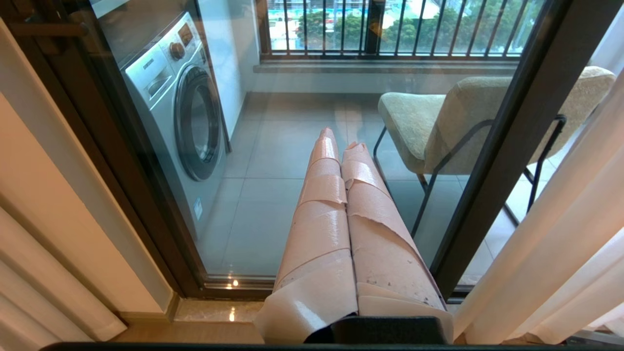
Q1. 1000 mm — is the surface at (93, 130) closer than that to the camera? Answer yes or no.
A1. yes

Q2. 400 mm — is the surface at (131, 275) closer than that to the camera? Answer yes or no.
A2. no

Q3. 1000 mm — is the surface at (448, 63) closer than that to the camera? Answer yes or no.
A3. yes

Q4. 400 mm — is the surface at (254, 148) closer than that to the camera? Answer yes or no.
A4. no

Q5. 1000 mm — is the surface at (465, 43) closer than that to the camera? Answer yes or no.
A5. yes

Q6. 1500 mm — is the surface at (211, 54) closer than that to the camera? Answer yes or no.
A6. yes

